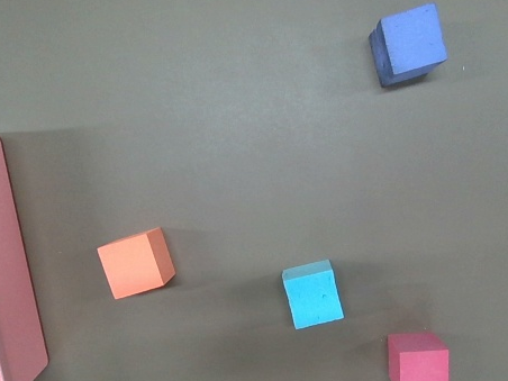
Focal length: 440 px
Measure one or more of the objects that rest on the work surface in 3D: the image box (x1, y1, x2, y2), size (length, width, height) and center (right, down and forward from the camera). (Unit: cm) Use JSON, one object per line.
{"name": "light blue cube", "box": [370, 3, 447, 87], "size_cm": [6.7, 6.5, 6.0], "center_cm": [16.6, -15.3, 49.4]}
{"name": "orange cube", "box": [98, 227, 175, 299], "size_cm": [6.7, 6.4, 6.1], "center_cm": [-13.4, 8.3, 52.1]}
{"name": "light blue cube", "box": [282, 260, 344, 329], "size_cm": [6.6, 5.6, 6.2], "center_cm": [6.8, 11.8, 51.0]}

